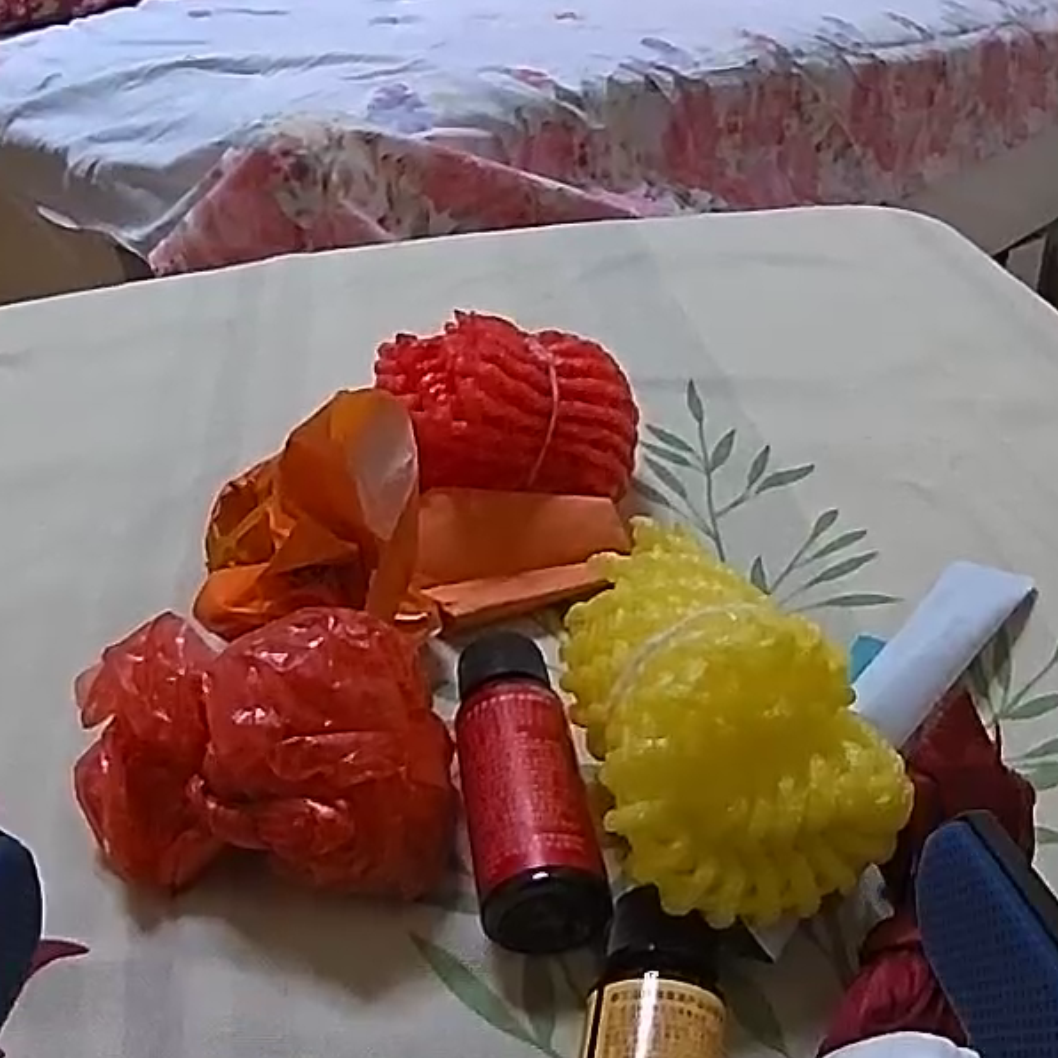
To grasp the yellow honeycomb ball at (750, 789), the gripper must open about 44 millimetres.
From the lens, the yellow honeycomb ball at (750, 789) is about 169 millimetres away.
